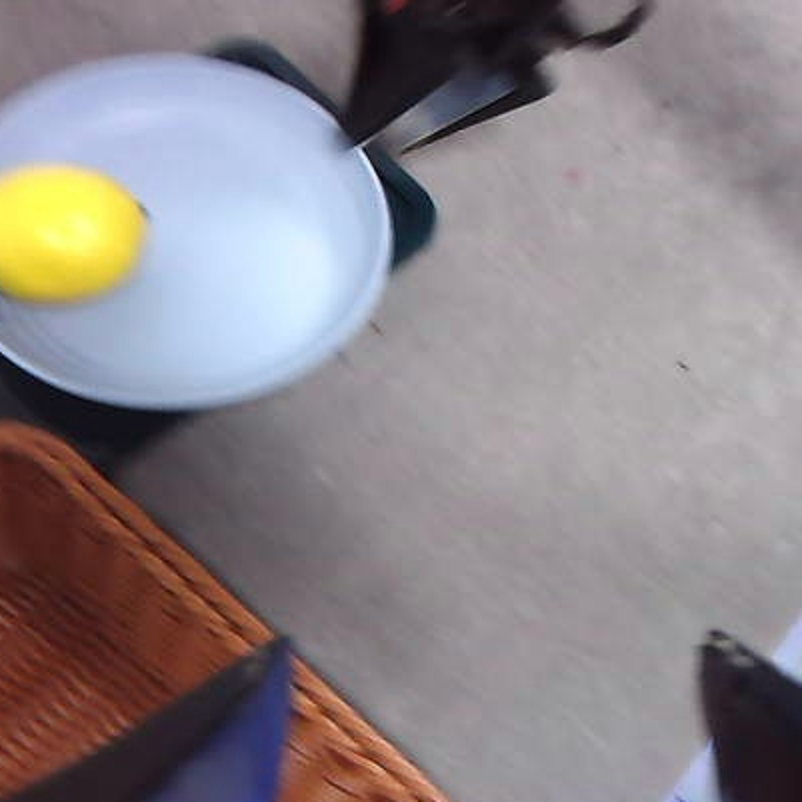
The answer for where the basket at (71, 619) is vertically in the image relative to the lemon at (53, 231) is down.
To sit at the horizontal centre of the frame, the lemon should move right.
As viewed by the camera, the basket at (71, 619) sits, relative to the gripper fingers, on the left.
